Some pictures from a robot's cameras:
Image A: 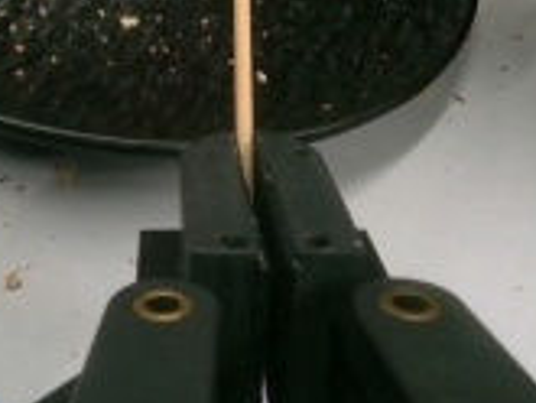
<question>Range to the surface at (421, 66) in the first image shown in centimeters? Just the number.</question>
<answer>18.1</answer>
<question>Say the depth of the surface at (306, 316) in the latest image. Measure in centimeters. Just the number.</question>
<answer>7.8</answer>
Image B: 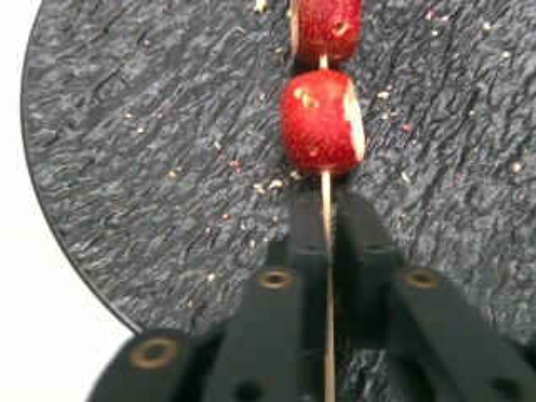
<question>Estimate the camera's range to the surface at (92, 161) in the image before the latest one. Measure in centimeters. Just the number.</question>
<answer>16.4</answer>
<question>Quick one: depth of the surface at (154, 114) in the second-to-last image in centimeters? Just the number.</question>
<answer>15.1</answer>
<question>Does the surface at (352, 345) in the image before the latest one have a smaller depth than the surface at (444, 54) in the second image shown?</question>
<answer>Yes.</answer>
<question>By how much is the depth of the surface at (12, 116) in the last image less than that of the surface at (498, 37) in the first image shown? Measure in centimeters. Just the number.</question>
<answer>9.4</answer>
